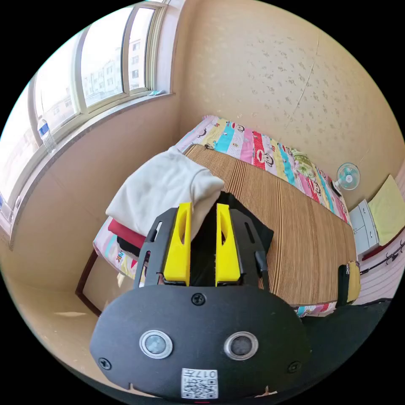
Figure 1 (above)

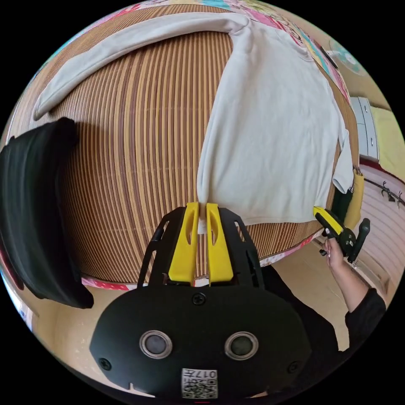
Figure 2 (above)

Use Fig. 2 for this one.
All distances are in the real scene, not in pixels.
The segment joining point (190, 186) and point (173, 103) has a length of 5.2 inches.
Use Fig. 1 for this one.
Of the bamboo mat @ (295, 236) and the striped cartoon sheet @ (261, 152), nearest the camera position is the bamboo mat.
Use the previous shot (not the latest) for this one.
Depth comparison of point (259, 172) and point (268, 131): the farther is point (268, 131).
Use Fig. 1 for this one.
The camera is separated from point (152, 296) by 1.8 inches.
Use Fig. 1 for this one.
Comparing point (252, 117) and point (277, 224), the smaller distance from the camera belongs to point (277, 224).
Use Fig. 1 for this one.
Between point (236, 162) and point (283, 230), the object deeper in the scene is point (236, 162).
